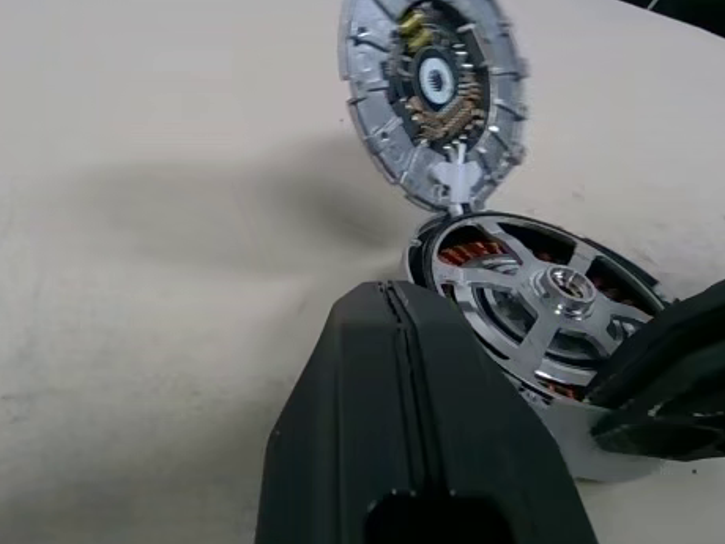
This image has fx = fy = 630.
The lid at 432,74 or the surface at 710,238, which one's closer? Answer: The lid at 432,74 is in front.
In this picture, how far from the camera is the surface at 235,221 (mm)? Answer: Roughly 232 millimetres.
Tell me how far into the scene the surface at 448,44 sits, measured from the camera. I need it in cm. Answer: Depth: 20.0 centimetres.
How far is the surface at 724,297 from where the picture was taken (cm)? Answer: Roughly 13.4 centimetres from the viewpoint.
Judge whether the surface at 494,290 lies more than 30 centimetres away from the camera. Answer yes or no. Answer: no
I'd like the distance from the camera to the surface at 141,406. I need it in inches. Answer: Close to 6.3 inches.
